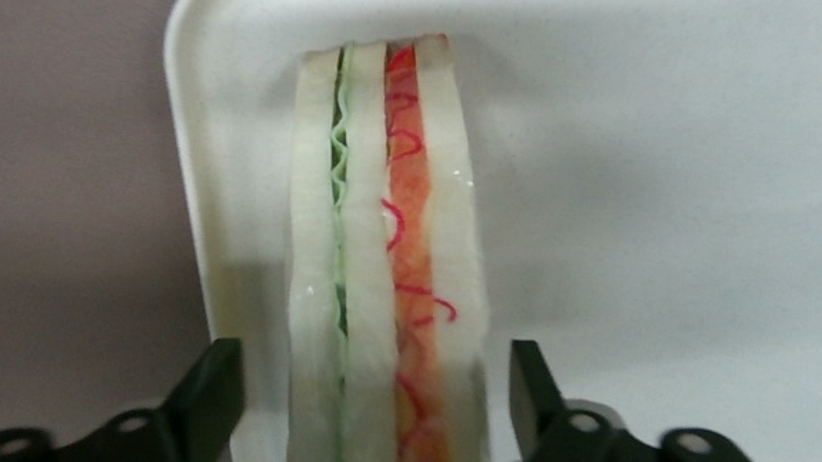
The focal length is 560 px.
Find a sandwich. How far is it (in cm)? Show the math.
Pixel: (388, 272)
Endpoints: (290, 273), (482, 273)
Apparent size = 482 - 290 = 192 px
Physical size ~ 5.0 cm
Distance = focal length * physical size / apparent size = 560 * 5.0 / 192 = 14.6 cm
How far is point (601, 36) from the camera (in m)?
0.186
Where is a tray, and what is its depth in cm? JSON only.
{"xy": [675, 186], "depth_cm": 20.7}
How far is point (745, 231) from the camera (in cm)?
21.5
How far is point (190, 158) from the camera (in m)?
0.183
